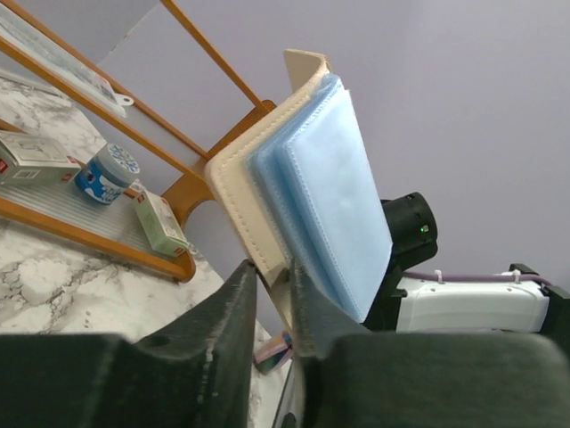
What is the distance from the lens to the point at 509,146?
72.0cm

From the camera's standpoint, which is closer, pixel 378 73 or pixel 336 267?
pixel 336 267

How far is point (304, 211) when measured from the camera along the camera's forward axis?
0.149m

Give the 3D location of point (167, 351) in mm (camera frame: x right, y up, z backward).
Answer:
(-20, -24, -66)

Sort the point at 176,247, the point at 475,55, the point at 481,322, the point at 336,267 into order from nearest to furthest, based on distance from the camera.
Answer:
the point at 336,267, the point at 481,322, the point at 176,247, the point at 475,55

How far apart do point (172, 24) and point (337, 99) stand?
77.3 centimetres

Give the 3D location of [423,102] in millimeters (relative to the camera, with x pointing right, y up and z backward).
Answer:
(268, 216, -742)

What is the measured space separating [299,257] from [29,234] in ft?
1.356

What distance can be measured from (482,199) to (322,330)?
0.757 m

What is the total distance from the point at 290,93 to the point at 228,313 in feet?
2.438

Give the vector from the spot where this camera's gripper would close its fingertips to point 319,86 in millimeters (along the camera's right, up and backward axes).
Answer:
(20, 77, -23)

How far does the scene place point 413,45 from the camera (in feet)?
2.416

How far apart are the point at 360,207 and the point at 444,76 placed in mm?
662

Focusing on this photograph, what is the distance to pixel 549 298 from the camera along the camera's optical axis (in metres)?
0.418

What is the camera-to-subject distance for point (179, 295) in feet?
2.002

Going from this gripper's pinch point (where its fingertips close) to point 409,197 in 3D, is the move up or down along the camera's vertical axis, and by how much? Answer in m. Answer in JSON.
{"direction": "up", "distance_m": 0.038}

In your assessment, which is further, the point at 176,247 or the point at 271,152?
the point at 176,247

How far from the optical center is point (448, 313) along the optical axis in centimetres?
42.1

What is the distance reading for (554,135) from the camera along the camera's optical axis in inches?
27.74

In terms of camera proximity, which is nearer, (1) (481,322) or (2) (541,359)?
(2) (541,359)

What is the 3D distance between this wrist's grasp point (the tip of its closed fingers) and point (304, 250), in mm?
15

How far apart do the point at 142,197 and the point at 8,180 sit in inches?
8.69

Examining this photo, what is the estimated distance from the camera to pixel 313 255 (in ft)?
0.514

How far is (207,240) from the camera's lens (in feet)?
2.694

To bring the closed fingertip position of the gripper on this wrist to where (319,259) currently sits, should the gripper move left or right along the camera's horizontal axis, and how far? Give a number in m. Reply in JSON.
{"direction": "right", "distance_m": 0.019}

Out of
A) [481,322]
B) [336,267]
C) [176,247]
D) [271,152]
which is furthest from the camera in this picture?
[176,247]

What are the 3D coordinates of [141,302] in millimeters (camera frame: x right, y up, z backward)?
(-192, -119, -516)
